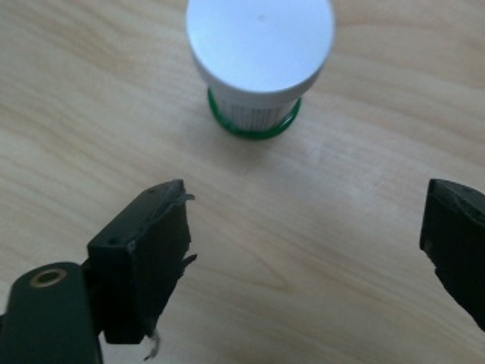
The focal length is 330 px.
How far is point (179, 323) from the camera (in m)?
0.127
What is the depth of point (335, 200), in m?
0.139
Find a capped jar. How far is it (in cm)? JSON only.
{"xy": [259, 58], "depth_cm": 8.7}
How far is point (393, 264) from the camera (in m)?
0.138
